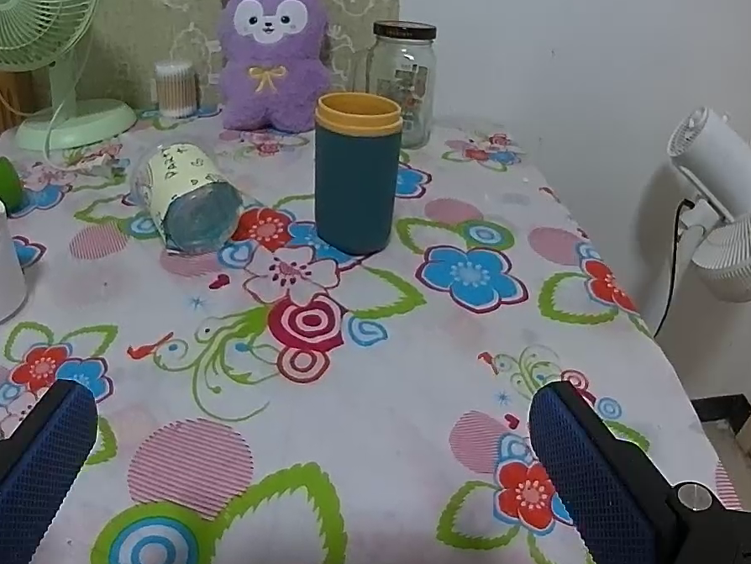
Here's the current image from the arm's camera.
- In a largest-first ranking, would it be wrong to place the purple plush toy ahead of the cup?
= no
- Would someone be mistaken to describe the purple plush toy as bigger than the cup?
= no
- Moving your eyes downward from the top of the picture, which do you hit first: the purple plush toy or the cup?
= the purple plush toy
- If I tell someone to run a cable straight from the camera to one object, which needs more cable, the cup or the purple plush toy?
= the purple plush toy
